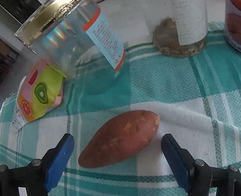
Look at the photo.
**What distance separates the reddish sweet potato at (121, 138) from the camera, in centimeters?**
10.2 centimeters.

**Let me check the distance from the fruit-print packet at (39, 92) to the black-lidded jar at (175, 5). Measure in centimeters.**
20.6 centimeters.

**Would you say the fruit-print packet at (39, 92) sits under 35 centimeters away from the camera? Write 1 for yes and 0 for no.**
1

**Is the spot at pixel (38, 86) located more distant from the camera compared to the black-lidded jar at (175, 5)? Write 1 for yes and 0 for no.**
1

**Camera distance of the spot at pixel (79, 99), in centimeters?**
18.5 centimeters.

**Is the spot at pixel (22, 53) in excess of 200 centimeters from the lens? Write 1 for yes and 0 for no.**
1

